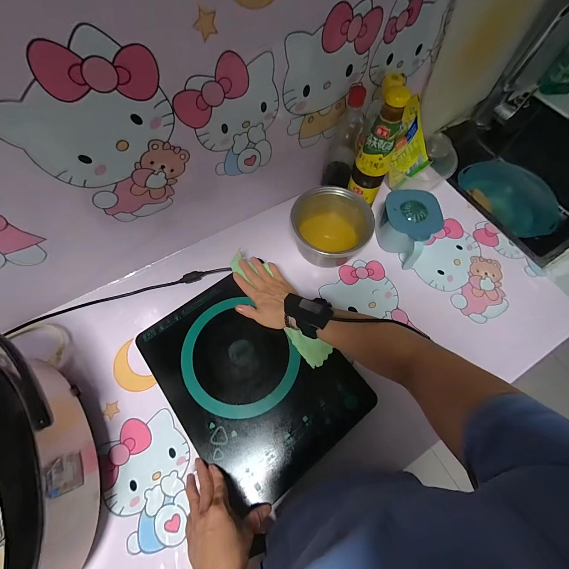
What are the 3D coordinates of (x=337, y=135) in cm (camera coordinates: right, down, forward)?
(10.3, -29.2, 53.3)

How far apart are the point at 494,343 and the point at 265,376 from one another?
44.6 centimetres

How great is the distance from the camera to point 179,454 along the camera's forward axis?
455mm

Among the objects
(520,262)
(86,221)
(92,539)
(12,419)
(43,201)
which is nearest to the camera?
(12,419)

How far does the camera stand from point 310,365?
1.536 ft

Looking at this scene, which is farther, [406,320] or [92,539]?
[406,320]

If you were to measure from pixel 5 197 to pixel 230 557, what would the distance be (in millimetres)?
585

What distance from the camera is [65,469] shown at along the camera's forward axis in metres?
0.353

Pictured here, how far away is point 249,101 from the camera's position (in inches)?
16.08

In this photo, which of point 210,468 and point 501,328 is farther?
point 501,328

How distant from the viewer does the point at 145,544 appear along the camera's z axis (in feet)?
1.331

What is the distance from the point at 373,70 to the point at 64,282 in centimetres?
69.0

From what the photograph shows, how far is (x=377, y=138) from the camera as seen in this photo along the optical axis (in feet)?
1.531

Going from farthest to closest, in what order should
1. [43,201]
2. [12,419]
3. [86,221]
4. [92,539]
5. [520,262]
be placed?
1. [520,262]
2. [86,221]
3. [43,201]
4. [92,539]
5. [12,419]

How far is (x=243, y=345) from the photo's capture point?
481 mm

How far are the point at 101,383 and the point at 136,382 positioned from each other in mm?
62

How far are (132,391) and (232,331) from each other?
8.35 inches

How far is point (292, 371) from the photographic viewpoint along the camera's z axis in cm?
46.7

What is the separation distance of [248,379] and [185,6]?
493mm

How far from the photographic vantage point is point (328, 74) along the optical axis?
1.448 ft

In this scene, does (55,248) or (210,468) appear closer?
(210,468)

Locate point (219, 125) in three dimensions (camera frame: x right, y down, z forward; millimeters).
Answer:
(-99, -243, 415)

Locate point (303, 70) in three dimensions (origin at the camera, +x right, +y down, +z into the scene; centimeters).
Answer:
(3.0, -32.8, 41.5)
